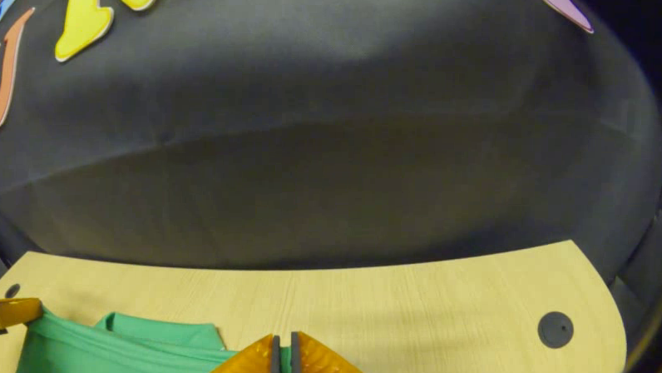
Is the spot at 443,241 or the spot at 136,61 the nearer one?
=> The spot at 136,61
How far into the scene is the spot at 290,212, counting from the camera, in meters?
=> ~0.257 m
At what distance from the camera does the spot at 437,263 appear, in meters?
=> ~0.273 m
